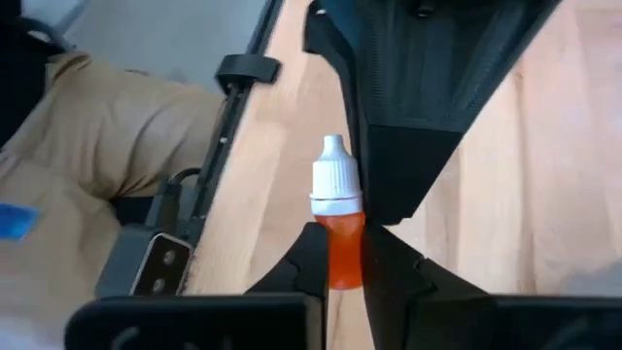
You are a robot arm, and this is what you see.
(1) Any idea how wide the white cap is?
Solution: I'd say 1.3cm.
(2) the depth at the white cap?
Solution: It's roughly 9.3cm from the lens.
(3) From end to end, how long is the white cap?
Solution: Estimated 2.4cm.
